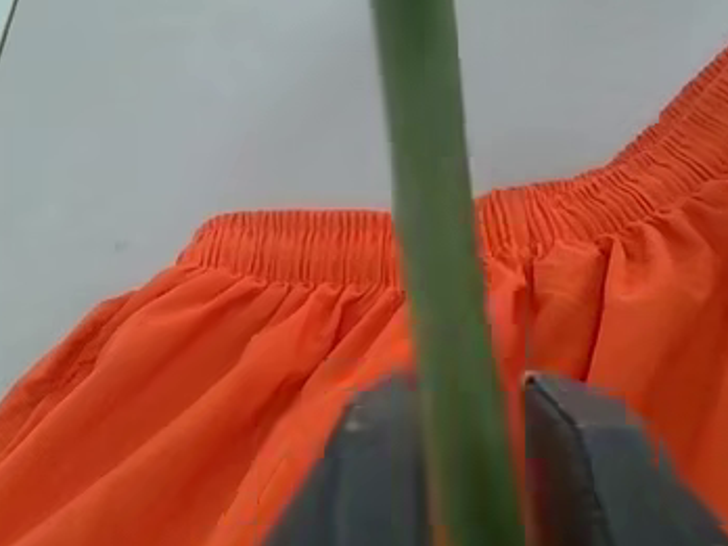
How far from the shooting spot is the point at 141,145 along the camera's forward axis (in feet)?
1.14

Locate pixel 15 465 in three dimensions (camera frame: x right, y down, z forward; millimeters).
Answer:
(-95, 53, 221)

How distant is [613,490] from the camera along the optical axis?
0.226 ft

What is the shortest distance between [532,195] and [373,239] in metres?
0.05

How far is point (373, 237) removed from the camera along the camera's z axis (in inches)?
10.74

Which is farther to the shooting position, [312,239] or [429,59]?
[312,239]

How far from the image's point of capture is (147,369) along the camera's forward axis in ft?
0.80

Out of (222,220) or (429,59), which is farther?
(222,220)

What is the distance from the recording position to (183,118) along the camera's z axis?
0.35 meters

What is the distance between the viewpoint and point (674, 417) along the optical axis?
0.684 ft

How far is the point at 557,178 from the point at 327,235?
0.297 ft

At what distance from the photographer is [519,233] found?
253mm

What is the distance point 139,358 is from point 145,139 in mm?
136

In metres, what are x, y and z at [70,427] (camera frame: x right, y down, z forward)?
(-0.082, 0.043, 0.228)

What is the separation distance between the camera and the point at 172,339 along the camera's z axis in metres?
0.25

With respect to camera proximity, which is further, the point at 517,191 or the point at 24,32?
the point at 24,32

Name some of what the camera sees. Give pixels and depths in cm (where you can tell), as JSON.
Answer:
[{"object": "waistband", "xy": [645, 189], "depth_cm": 26.1}, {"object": "wire", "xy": [444, 275]}]

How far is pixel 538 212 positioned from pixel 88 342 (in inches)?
5.70
